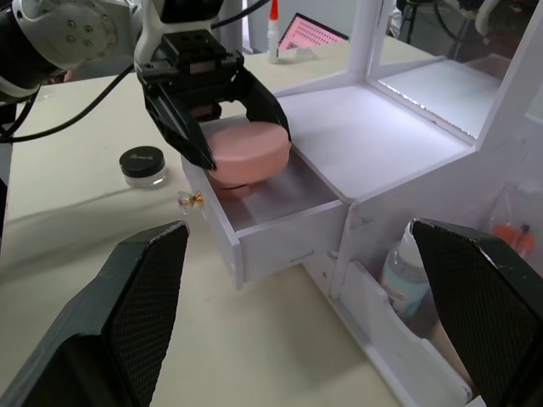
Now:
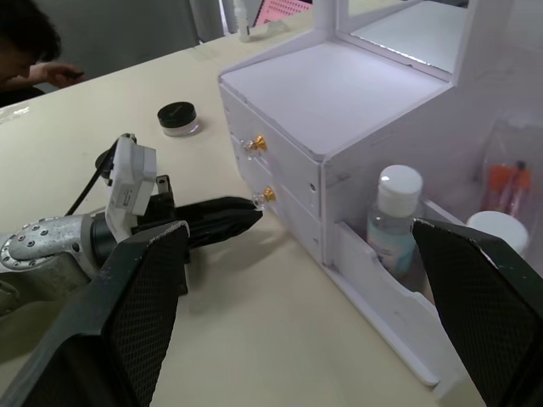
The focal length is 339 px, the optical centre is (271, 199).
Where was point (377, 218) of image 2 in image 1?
[395, 263]
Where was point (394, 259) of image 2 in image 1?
[405, 304]
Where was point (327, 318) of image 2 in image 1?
[330, 350]
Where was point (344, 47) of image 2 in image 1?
[373, 93]
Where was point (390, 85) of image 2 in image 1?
[416, 138]
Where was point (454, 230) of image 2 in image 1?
on the gripper
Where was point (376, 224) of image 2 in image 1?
[393, 268]
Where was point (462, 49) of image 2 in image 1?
[490, 120]
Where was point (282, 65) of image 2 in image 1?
[314, 102]
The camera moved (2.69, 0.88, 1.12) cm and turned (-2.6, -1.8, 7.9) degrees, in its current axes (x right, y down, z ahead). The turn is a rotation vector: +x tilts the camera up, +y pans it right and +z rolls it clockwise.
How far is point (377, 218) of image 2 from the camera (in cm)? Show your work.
Match in image 1: (395, 263)
Lens distortion: small
With the camera's turn undone = (395, 263) rotated by (2.6, 1.8, -7.9) degrees = (413, 230)
Parallax in x = 413 - 377 = 36 px
Pixels from centre = 413 - 271 = 142 px
Depth = (focal length · move right - pixels from centre · move ahead) / parallax = (339 · 2.69 - 142 · 1.12) / 36 = (911.91 - 159.04) / 36 = 752.87 / 36 = 20.9 cm
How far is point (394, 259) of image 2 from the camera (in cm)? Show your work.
Match in image 1: (405, 304)
Lens distortion: small
With the camera's turn undone = (405, 304) rotated by (2.6, 1.8, -7.9) degrees = (428, 269)
Parallax in x = 428 - 394 = 34 px
Pixels from centre = 428 - 271 = 157 px
Depth = (focal length · move right - pixels from centre · move ahead) / parallax = (339 · 2.69 - 157 · 1.12) / 34 = (911.91 - 175.84) / 34 = 736.07 / 34 = 21.6 cm
